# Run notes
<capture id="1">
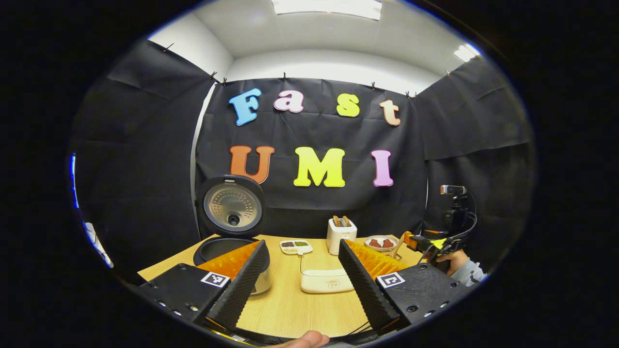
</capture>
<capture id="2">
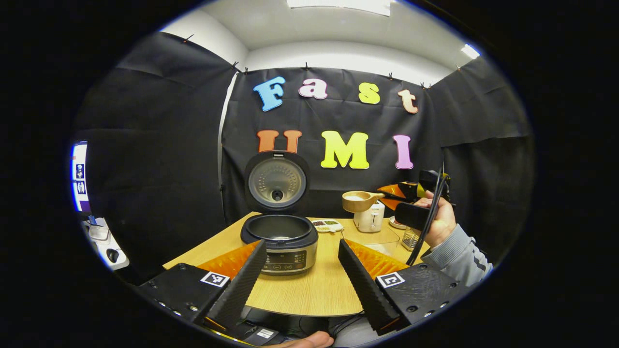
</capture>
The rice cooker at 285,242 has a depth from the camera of 35.6 centimeters.
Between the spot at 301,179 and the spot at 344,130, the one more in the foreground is the spot at 301,179.
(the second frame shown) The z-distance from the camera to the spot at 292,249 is 33.8 centimeters.
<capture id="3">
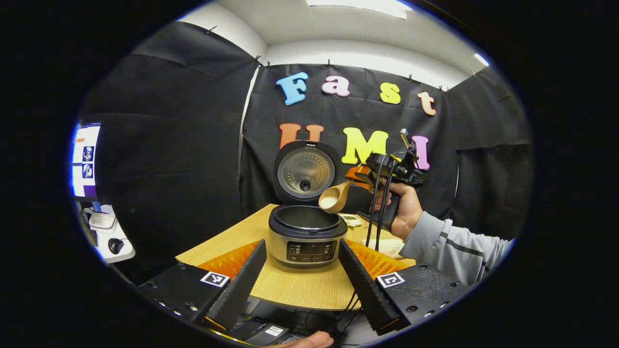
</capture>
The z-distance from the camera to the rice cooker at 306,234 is 34.4 centimeters.
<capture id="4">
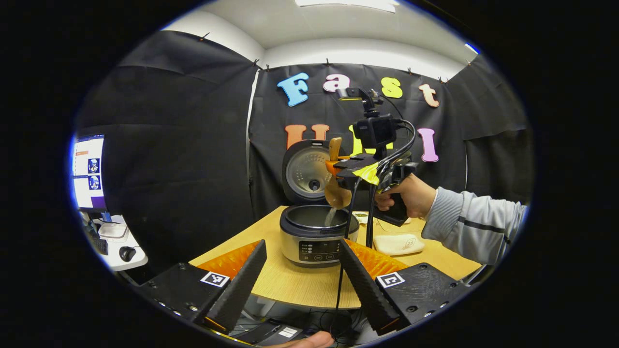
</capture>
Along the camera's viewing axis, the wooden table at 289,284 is 28.1 centimeters out.
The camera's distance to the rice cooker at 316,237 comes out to 32.6 centimeters.
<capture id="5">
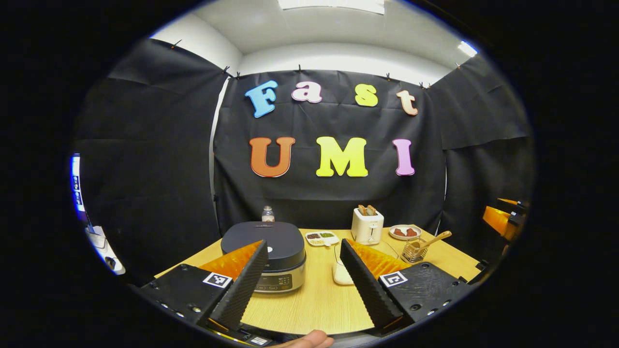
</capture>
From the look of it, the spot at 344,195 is 100.9 centimeters from the camera.
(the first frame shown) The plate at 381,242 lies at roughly 75.4 centimeters from the camera.
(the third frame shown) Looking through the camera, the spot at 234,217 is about 106.8 centimeters away.
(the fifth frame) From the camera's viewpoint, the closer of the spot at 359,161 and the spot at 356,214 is the spot at 356,214.
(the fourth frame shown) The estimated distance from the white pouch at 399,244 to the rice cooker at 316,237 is 34.1 centimeters.
